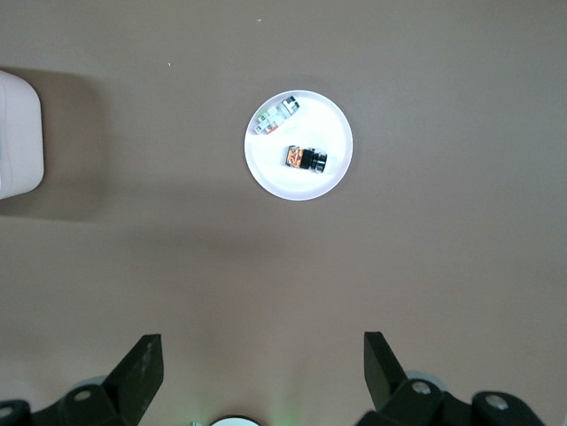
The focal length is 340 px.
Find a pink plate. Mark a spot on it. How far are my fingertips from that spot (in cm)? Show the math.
Where the fingertips would meet: pixel (263, 339), depth: about 16.4 cm
Pink plate: pixel (266, 173), depth: about 60.2 cm
Ahead = object depth - fingertip depth = 60.2 - 16.4 = 43.8 cm
Right of the fingertips: about -2.3 cm
Down from the fingertips: about -13.1 cm
Straight-line distance = sqrt(ahead^2 + right^2 + down^2) = sqrt(43.8^2 + (-2.3)^2 + (-13.1)^2) = 45.8 cm
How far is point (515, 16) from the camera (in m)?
0.554
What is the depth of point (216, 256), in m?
0.637
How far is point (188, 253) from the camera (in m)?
0.637
